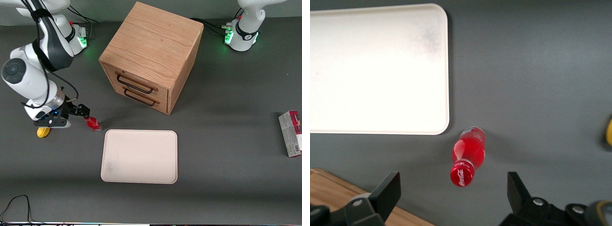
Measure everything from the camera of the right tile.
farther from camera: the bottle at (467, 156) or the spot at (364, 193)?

Of the bottle at (467, 156) and the spot at (364, 193), the more remote from the camera is the spot at (364, 193).

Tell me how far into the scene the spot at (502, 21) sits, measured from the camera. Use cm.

The z-distance from the camera to the spot at (502, 21) is 36.1 cm.

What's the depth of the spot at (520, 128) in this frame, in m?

The spot at (520, 128) is at a depth of 0.379 m.

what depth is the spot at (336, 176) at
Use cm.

The distance between the lens and the spot at (336, 176) is 43.3 cm.

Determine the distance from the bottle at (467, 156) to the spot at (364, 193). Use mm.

Straight-line distance, the bottle at (467, 156) to the spot at (364, 193): 320 mm.

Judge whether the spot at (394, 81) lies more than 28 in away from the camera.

no

